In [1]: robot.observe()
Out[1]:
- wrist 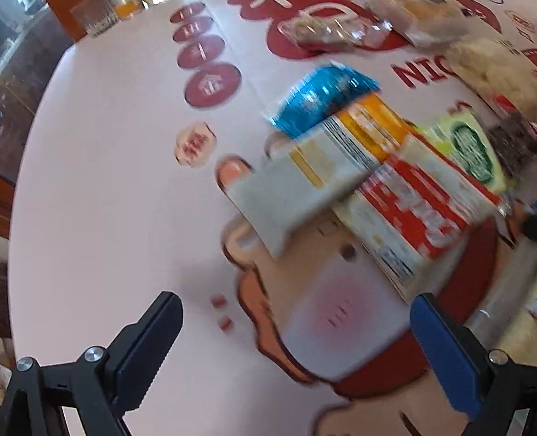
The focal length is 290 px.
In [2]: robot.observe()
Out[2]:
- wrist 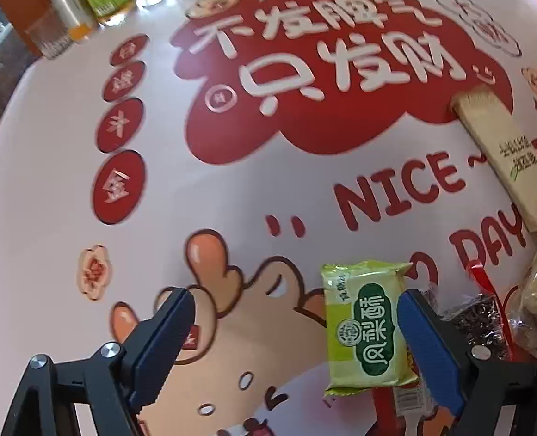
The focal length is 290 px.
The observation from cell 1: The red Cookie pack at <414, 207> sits 13.6 centimeters from the camera.
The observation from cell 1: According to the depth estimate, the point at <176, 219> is 19.1 centimeters from the camera.
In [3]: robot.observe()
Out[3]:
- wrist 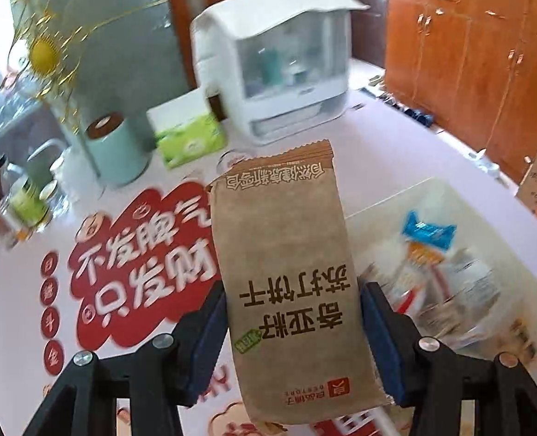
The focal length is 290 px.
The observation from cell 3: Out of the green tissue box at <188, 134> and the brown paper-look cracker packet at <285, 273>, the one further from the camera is the green tissue box.
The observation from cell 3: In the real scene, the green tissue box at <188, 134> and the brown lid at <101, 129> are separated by 18.3 centimeters, point to point.
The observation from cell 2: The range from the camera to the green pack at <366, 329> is 12.0 centimeters.
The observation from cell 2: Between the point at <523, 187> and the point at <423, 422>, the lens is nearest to the point at <423, 422>.
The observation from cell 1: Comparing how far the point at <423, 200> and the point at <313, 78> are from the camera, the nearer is the point at <423, 200>.
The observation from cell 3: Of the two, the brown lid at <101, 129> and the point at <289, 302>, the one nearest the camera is the point at <289, 302>.
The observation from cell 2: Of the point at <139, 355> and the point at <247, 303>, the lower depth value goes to the point at <139, 355>.
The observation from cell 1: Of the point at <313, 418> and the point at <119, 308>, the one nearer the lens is the point at <313, 418>.
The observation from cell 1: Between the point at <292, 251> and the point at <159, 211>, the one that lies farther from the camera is the point at <159, 211>.
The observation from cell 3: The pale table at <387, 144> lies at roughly 52.5 centimeters from the camera.
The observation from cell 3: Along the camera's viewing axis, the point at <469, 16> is 103.2 centimeters out.
